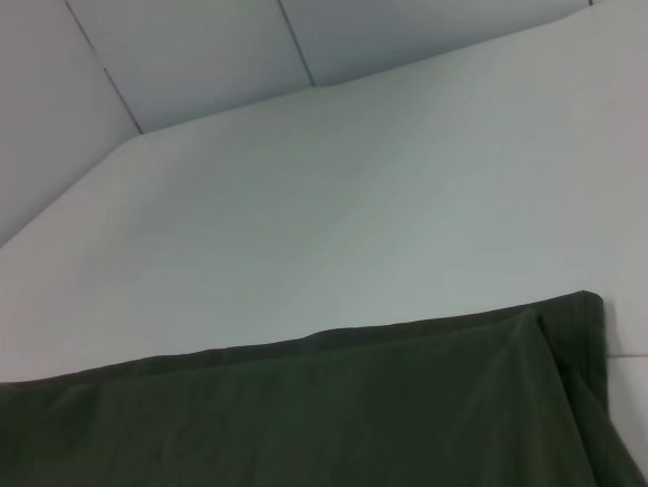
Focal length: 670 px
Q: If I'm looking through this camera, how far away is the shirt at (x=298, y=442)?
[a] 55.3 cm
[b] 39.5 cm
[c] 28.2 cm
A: [b]
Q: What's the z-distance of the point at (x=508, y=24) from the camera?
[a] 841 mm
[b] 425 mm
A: [a]
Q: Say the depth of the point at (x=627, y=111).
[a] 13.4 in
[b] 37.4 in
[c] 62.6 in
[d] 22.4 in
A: [d]
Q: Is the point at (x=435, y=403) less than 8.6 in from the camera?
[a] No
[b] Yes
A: [a]
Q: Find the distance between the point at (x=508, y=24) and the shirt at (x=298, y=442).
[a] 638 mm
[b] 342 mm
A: [a]
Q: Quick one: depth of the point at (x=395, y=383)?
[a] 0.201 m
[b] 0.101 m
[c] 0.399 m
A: [c]
